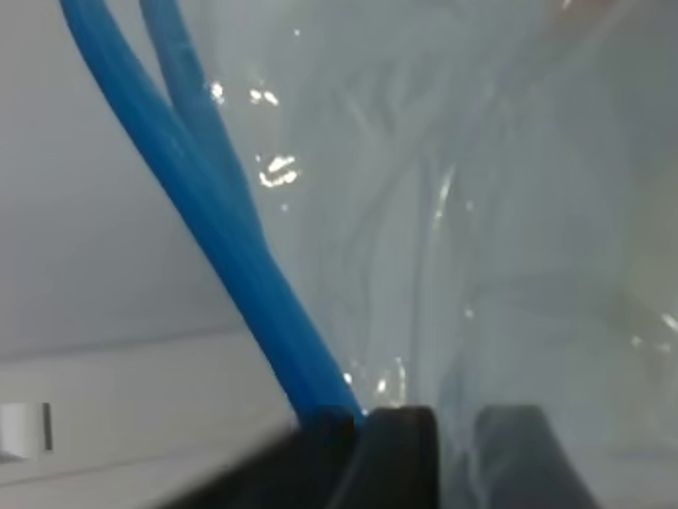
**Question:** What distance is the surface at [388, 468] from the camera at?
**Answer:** I'd estimate 4.0 inches.

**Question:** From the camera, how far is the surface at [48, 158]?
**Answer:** Close to 33.6 inches.

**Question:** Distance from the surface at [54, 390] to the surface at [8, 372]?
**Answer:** They're about 1.9 inches apart.

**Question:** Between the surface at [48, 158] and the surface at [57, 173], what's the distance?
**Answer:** Roughly 0.6 inches.

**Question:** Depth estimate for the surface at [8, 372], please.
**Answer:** Maybe 41.7 inches.

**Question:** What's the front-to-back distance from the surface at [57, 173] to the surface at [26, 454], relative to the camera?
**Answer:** 10.9 inches farther.

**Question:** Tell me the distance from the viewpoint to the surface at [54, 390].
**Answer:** It's about 42.9 inches away.

